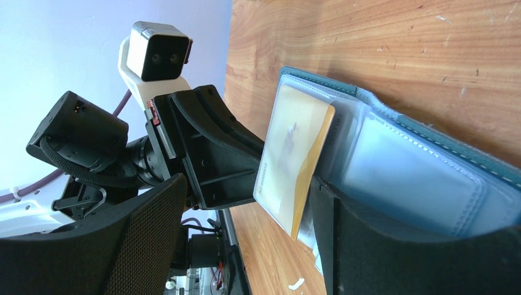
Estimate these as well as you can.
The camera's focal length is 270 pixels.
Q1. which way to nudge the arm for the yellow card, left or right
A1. right

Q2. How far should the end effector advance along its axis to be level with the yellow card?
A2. roughly 0.5 inches

